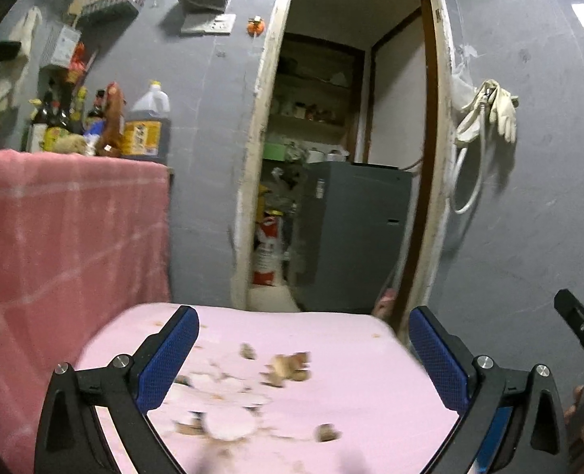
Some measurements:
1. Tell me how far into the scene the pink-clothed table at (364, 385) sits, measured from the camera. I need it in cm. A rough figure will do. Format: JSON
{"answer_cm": 26}
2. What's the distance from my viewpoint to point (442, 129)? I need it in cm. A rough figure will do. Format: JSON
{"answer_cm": 79}
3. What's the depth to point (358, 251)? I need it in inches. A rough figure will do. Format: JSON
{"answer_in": 48}
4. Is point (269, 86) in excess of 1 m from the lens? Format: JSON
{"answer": false}
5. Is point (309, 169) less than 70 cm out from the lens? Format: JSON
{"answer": false}
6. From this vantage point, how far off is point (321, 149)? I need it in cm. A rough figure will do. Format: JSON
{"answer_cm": 200}
